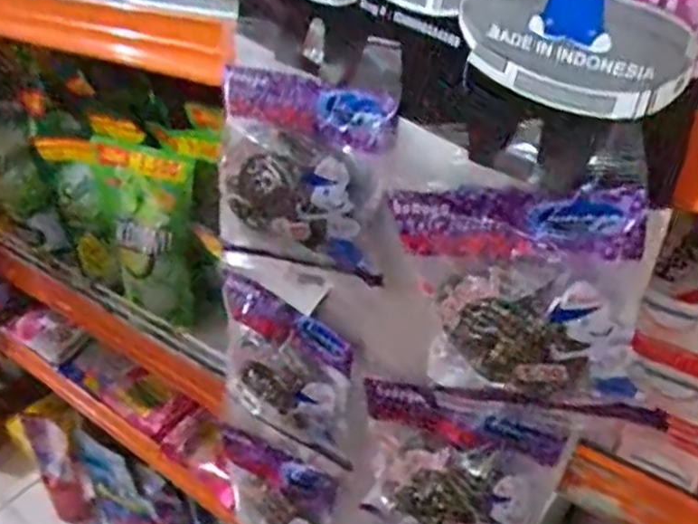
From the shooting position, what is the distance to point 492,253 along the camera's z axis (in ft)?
0.840

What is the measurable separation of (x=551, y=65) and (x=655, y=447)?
22.7cm

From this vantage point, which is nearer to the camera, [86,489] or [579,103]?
[579,103]

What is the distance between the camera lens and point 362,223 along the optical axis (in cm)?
29.6

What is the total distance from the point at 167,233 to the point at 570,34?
0.524 m

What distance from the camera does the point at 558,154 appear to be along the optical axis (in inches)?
9.31

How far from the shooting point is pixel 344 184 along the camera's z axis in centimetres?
28.5

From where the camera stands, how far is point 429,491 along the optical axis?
1.128ft

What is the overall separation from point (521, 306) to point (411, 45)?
104 millimetres

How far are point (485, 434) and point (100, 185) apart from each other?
486 millimetres

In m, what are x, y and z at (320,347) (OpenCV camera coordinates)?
(-0.014, 0.044, 0.359)

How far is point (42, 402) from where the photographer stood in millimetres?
1313

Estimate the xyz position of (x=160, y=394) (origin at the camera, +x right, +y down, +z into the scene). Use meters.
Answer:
(-0.239, 0.167, 0.897)

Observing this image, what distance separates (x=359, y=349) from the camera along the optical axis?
348mm

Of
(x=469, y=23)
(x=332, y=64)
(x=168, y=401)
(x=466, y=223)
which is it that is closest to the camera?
(x=469, y=23)

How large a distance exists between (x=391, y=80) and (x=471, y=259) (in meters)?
0.076

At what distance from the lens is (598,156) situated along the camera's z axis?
229mm

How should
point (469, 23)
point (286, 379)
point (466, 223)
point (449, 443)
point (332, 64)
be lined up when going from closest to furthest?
point (469, 23) < point (466, 223) < point (332, 64) < point (449, 443) < point (286, 379)

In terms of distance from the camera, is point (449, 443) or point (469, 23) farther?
point (449, 443)

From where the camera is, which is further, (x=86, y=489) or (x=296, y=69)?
(x=86, y=489)

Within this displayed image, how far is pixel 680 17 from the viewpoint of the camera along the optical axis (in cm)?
20.5

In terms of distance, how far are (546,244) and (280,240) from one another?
120mm

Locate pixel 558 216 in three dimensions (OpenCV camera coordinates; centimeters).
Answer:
(7.2, -1.6, 24.2)
